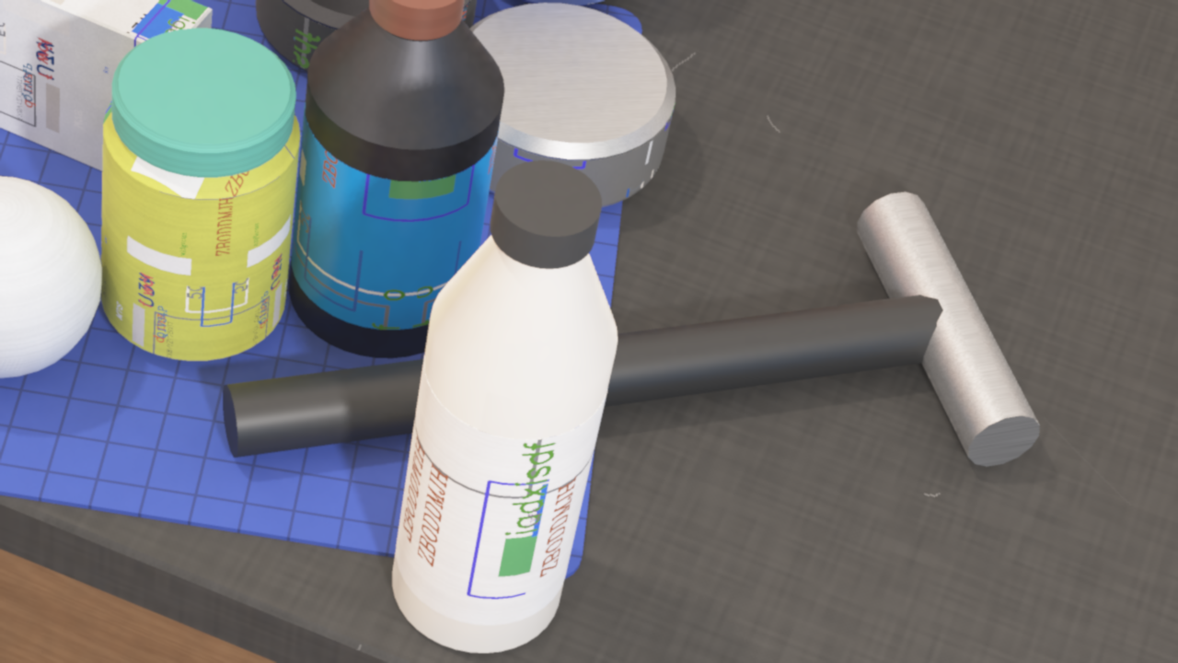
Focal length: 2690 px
### How far from the camera would you say the jar at (198, 193) is? In cm, please. Round it.
Around 86 cm.

### Is it the can at (579, 95) or the bottle at (507, 419) that's closer to the camera?
The bottle is closest.

### What's the camera's distance to point (786, 365)? In cm, please. Round it.
Around 94 cm.

### which of point (105, 654) and point (124, 109) does the camera see from farther away
The farther one is point (105, 654).

